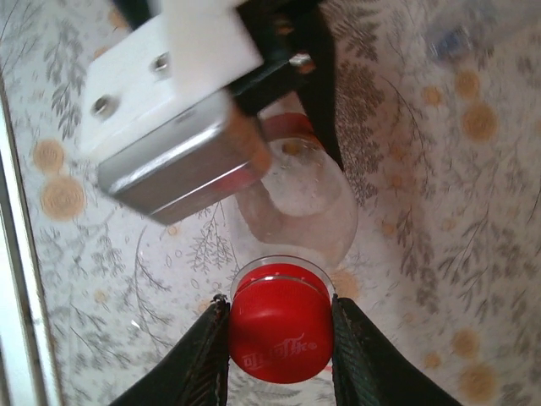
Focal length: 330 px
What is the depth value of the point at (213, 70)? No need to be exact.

about 7 centimetres

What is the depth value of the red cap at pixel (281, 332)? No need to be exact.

about 8 centimetres

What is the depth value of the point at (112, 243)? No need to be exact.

about 30 centimetres

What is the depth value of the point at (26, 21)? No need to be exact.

about 30 centimetres

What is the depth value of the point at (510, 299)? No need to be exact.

about 33 centimetres

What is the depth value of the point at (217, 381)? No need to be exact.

about 5 centimetres

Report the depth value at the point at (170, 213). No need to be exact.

about 9 centimetres

